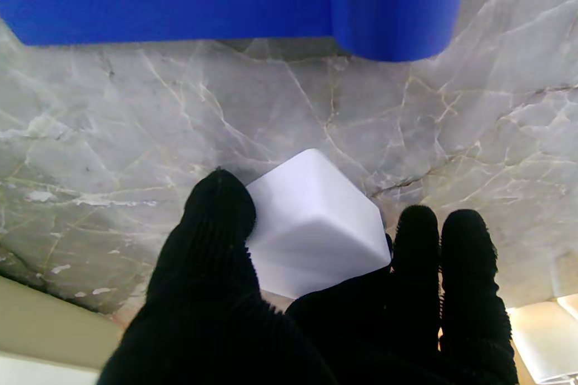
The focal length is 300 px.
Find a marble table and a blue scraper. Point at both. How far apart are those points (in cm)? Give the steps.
Marble table: pixel (511, 128), depth ≈ 11.9 cm
Blue scraper: pixel (216, 19), depth ≈ 6.9 cm
Offset in the image plane ≈ 9.8 cm
Depth offset = 11.9 - 6.9 = 5.0 cm
Straight-line distance = √(offset in the image plane² + depth offset²) = √(9.8² + 5.0²) = 11.0 cm
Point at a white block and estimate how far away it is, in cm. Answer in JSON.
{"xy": [317, 227], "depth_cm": 10.0}
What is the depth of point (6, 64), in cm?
7.8
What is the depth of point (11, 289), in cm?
15.3
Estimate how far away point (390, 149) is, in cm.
12.0
